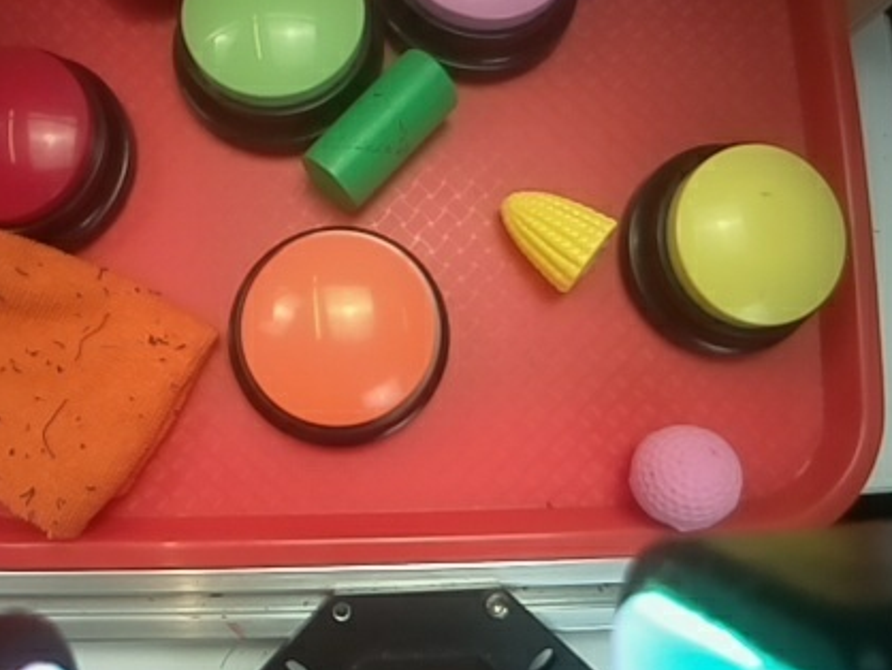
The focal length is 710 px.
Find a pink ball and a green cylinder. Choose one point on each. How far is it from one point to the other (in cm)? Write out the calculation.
Pink ball: pixel (688, 476), depth ≈ 26.5 cm
Green cylinder: pixel (380, 124), depth ≈ 26.1 cm
Difference in the image plane ≈ 17.6 cm
Depth difference = 26.5 - 26.1 = 0.4 cm
Straight-line distance = √(difference in the image plane² + depth difference²) = √(17.6² + 0.4²) = 17.6 cm
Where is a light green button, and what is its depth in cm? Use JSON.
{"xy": [274, 26], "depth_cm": 25.6}
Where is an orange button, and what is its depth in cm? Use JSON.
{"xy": [342, 329], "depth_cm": 25.3}
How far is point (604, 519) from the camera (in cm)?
28.2
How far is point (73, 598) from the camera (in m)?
0.279
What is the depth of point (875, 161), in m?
0.294
